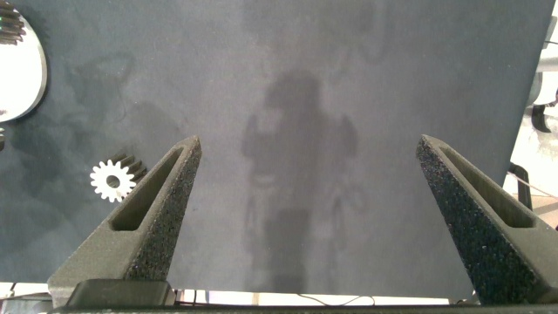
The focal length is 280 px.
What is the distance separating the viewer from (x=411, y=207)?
1.161 feet

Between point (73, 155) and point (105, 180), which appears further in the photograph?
point (73, 155)

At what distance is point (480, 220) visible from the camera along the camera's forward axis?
0.270 ft

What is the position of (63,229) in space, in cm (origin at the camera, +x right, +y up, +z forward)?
(-28.5, -9.4, 36.4)

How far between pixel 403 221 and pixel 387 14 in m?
0.243

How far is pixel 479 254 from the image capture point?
83 mm

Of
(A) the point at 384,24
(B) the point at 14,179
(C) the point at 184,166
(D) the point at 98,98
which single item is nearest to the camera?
(C) the point at 184,166

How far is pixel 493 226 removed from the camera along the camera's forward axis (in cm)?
7.7

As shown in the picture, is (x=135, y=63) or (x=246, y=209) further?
(x=246, y=209)

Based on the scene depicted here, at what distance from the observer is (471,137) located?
1.076ft

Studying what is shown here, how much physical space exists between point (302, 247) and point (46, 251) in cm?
33.9

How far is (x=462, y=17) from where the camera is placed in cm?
29.4

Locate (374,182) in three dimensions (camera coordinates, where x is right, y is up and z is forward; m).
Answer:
(0.112, -0.031, 0.345)

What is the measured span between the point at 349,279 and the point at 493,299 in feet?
1.086

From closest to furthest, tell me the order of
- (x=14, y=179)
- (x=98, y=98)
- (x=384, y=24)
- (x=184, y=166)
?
1. (x=184, y=166)
2. (x=384, y=24)
3. (x=98, y=98)
4. (x=14, y=179)

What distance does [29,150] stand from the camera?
0.336 metres

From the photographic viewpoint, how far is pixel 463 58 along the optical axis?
0.305m

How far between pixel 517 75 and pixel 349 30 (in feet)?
0.635

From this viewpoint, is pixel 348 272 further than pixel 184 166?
Yes

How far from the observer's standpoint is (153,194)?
9.3cm

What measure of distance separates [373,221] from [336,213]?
0.049 metres

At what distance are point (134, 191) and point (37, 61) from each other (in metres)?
0.324

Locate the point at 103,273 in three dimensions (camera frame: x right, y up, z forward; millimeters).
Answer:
(-41, -27, 65)
